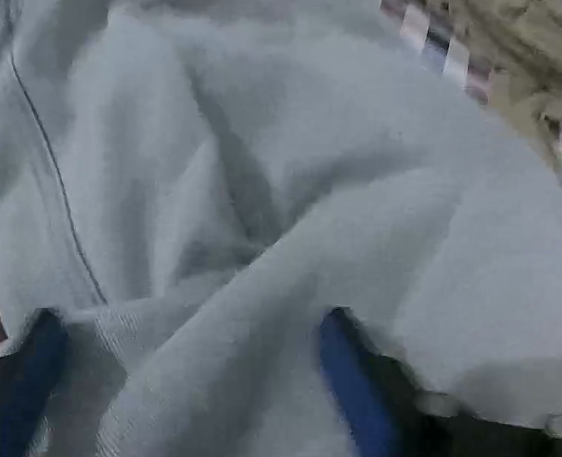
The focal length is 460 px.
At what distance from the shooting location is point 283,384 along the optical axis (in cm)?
12.3

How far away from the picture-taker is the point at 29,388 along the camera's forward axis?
0.08m

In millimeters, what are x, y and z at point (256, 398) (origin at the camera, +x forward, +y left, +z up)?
(120, 5, -46)

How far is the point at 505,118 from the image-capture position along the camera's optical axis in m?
0.36

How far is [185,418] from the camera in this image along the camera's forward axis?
0.11 m

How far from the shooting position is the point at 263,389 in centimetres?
12.1

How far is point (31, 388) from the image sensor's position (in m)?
0.08

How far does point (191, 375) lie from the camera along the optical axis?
11.2 centimetres

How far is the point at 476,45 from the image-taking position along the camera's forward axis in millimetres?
397

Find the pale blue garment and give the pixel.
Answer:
[202,141]
